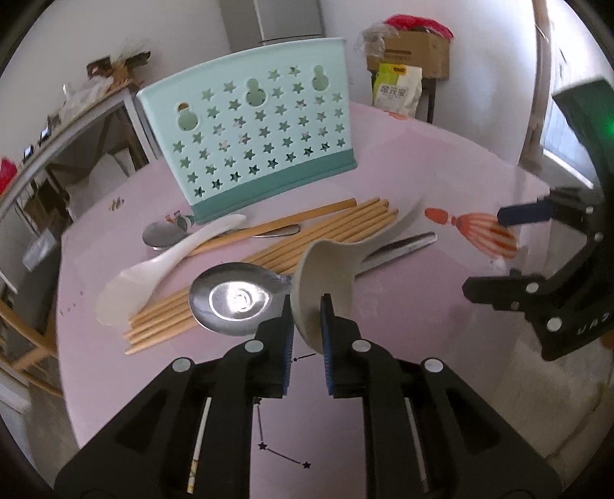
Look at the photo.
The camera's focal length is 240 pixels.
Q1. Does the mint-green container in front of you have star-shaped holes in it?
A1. Yes, its side has rows of star-shaped holes.

Q2. depth of point 340,410
Use a full sentence.
A2. From the viewpoint of this photo, point 340,410 is 9.5 centimeters away.

Q3. Find the depth of the metal spoon at 233,300. Use a full sentence.
A3. The distance from the camera to the metal spoon at 233,300 is 12.7 centimeters.

Q4. Compute the depth of point 211,129 in camera coordinates. Use a full sentence.
A4. Relative to the camera, point 211,129 sits at a depth of 15.4 centimeters.

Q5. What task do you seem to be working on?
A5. Picking up utensils from a table

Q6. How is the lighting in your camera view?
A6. Fairly bright indoor light

